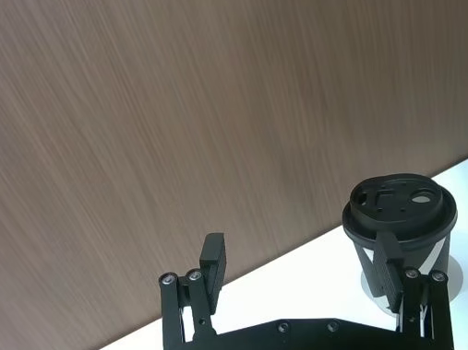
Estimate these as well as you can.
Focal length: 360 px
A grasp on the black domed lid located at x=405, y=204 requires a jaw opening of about 8.5 centimetres.
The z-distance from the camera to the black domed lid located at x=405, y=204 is 27.9 centimetres.
